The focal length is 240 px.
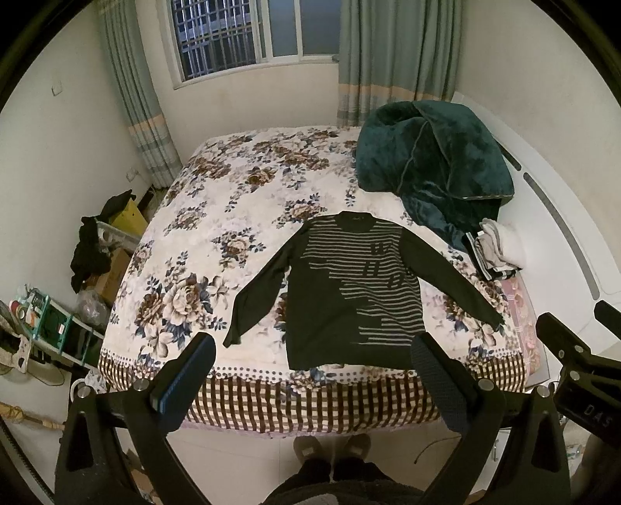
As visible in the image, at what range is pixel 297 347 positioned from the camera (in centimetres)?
69.4

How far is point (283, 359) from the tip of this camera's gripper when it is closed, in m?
0.606

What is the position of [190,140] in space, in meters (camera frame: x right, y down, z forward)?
(-1.097, -1.136, 1.771)

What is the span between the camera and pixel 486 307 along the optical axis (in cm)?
71.7

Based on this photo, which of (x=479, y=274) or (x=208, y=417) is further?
(x=479, y=274)

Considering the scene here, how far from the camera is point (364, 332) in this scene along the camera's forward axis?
2.342ft

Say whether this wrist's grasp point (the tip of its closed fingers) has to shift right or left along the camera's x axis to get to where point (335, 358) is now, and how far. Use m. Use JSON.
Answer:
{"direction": "right", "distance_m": 0.072}

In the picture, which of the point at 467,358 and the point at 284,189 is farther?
the point at 284,189

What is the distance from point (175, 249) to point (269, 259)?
453mm

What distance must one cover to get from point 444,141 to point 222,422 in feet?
4.739

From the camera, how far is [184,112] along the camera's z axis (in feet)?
5.053

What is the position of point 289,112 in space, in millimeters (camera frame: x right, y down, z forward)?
(-169, -1205, 1607)

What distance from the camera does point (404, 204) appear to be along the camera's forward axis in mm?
1028

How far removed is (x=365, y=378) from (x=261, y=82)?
195.6 cm

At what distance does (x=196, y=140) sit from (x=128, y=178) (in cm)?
76.3

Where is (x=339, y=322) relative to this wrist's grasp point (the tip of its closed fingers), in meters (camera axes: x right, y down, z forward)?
(0.088, 0.145, 0.606)

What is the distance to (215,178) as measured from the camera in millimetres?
1224

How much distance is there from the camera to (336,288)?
31.93 inches

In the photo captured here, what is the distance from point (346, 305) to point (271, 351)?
0.921 ft

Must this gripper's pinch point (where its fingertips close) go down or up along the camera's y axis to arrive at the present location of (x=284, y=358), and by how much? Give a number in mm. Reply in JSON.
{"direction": "down", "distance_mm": 244}

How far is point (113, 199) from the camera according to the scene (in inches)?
54.68

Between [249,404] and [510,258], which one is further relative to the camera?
[510,258]

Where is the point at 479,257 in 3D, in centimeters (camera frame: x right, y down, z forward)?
(69.7, -3.3, 81.5)

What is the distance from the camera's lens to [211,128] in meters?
1.698

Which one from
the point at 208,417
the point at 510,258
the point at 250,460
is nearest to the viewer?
the point at 208,417

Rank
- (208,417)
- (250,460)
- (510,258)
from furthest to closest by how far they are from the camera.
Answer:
(250,460) → (510,258) → (208,417)

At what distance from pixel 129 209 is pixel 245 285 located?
143.5cm
